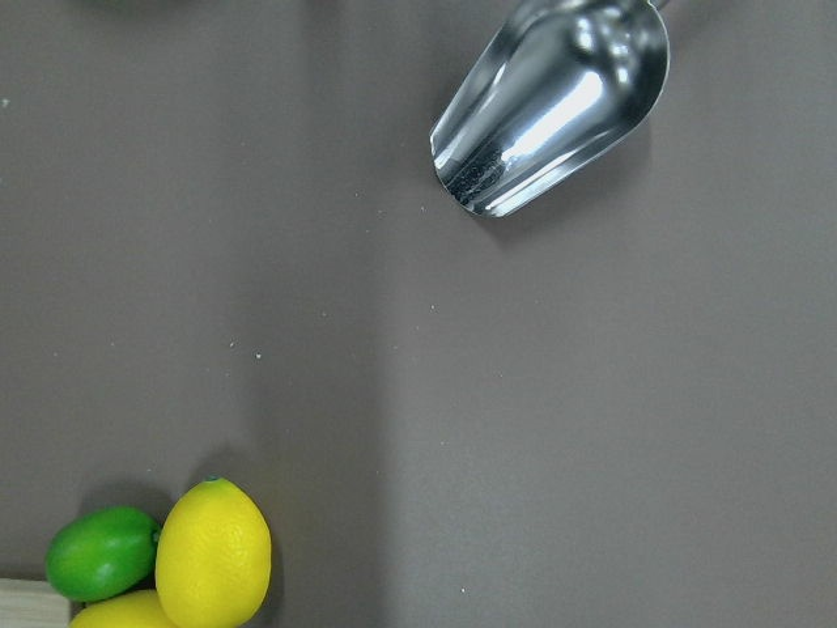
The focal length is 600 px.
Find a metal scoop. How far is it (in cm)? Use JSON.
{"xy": [570, 72], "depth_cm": 35.3}
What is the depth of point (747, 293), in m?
0.367
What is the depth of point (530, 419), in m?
0.379
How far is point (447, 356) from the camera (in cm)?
38.4
